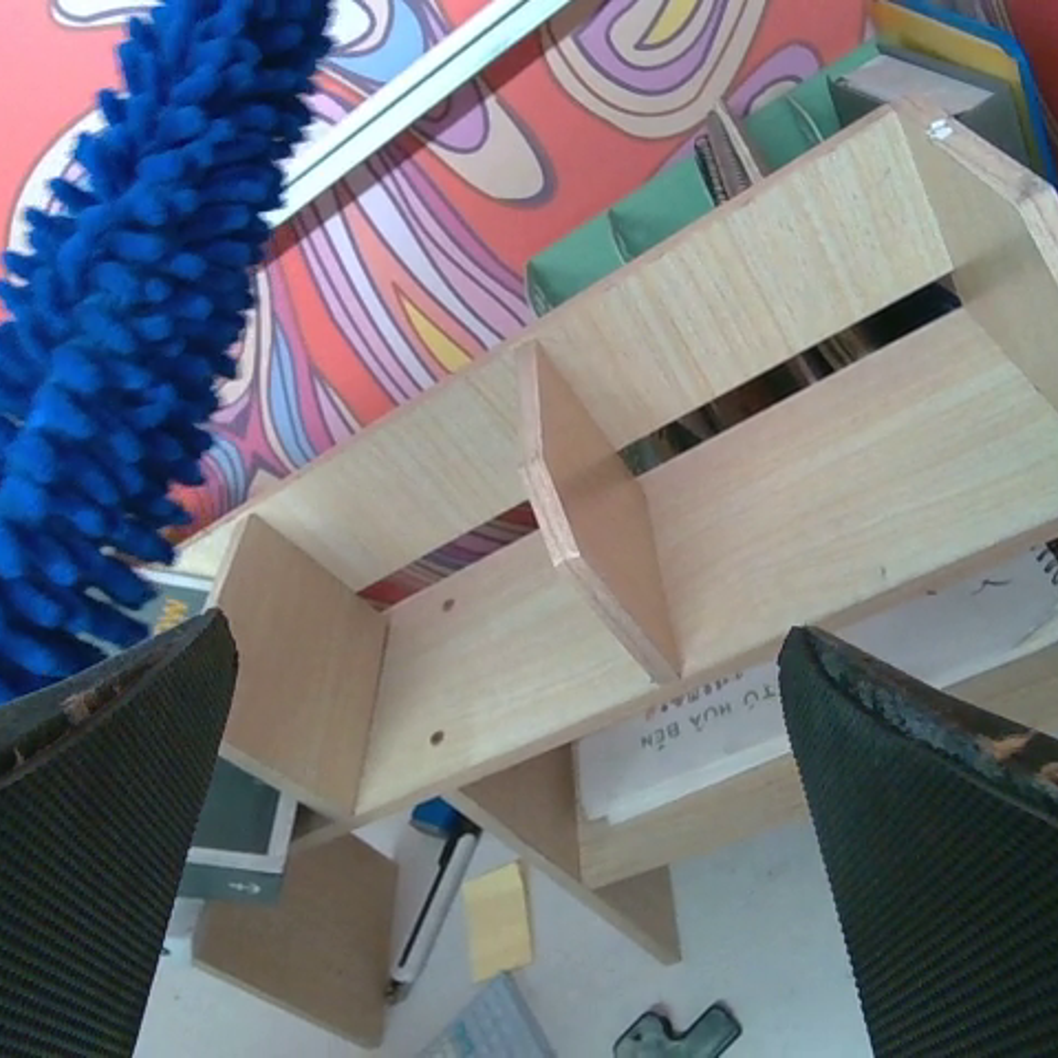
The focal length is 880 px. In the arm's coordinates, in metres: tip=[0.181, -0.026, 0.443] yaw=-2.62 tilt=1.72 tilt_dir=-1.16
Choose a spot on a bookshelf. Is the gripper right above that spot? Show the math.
Bookshelf: pixel (986, 439)
Spot straight below the gripper: (885, 1023)
Offset right in the image ≈ 0.112 m
Offset up in the image ≈ 0.202 m
Image right, in the arm's axes = (cos(yaw), sin(yaw)) = (cos(-2.62), sin(-2.62)) = (-0.867, -0.498)
Image up, in the arm's axes = (-sin(yaw), cos(yaw)) = (0.498, -0.867)
Move = offset right × image right + offset up × image up = 0.112 × (-0.867, -0.498) + 0.202 × (0.498, -0.867) = (0.003, -0.231) m
Target = tip + move = (0.181, -0.026) + (0.003, -0.231) = (0.184, -0.257) m
Length of the move = √(0.003² + (-0.231)²) = 0.231 m
Lined up (within 0.02 m)? 0.231 ≥ 0.02, so no
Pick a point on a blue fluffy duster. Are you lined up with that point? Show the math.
Blue fluffy duster: pixel (80, 417)
Spot straight below the gripper: (885, 1023)
Offset right in the image ≈ -0.101 m
Offset up in the image ≈ 0.091 m
Image right, in the arm's axes = (cos(yaw), sin(yaw)) = (cos(-2.62), sin(-2.62)) = (-0.867, -0.498)
Image up, in the arm's axes = (-sin(yaw), cos(yaw)) = (0.498, -0.867)
Move = offset right × image right + offset up × image up = -0.101 × (-0.867, -0.498) + 0.091 × (0.498, -0.867) = (0.133, -0.029) m
Target = tip + move = (0.181, -0.026) + (0.133, -0.029) = (0.314, -0.055) m
Length of the move = √(0.133² + (-0.029)²) = 0.136 m
Lined up (within 0.02 m)? 0.136 ≥ 0.02, so no
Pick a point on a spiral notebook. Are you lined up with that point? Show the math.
Spiral notebook: pixel (1039, 600)
Spot straight below the gripper: (885, 1023)
Offset right in the image ≈ 0.108 m
Offset up in the image ≈ 0.201 m
Image right, in the arm's axes = (cos(yaw), sin(yaw)) = (cos(-2.62), sin(-2.62)) = (-0.867, -0.498)
Image up, in the arm's axes = (-sin(yaw), cos(yaw)) = (0.498, -0.867)
Move = offset right × image right + offset up × image up = 0.108 × (-0.867, -0.498) + 0.201 × (0.498, -0.867) = (0.006, -0.228) m
Target = tip + move = (0.181, -0.026) + (0.006, -0.228) = (0.187, -0.254) m
Length of the move = √(0.006² + (-0.228)²) = 0.228 m
Lined up (within 0.02 m)? 0.228 ≥ 0.02, so no
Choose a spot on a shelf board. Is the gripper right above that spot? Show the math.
Shelf board: pixel (931, 435)
Spot straight below the gripper: (885, 1023)
Offset right in the image ≈ 0.095 m
Offset up in the image ≈ 0.219 m
Image right, in the arm's axes = (cos(yaw), sin(yaw)) = (cos(-2.62), sin(-2.62)) = (-0.867, -0.498)
Image up, in the arm's axes = (-sin(yaw), cos(yaw)) = (0.498, -0.867)
Move = offset right × image right + offset up × image up = 0.095 × (-0.867, -0.498) + 0.219 × (0.498, -0.867) = (0.027, -0.237) m
Target = tip + move = (0.181, -0.026) + (0.027, -0.237) = (0.208, -0.263) m
Length of the move = √(0.027² + (-0.237)²) = 0.239 m
Lined up (within 0.02 m)? 0.239 ≥ 0.02, so no
